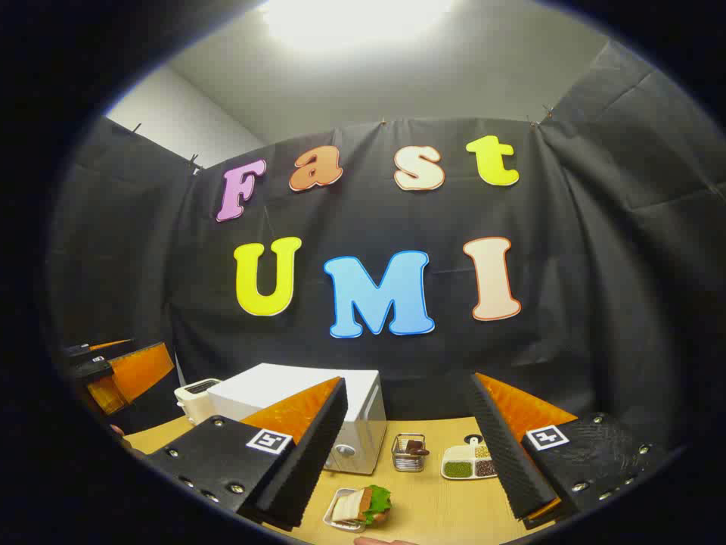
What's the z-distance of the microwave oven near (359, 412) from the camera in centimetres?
42.0 cm
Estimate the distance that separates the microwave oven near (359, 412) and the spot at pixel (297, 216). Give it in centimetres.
76.7 cm
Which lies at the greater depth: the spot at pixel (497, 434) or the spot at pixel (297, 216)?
the spot at pixel (297, 216)
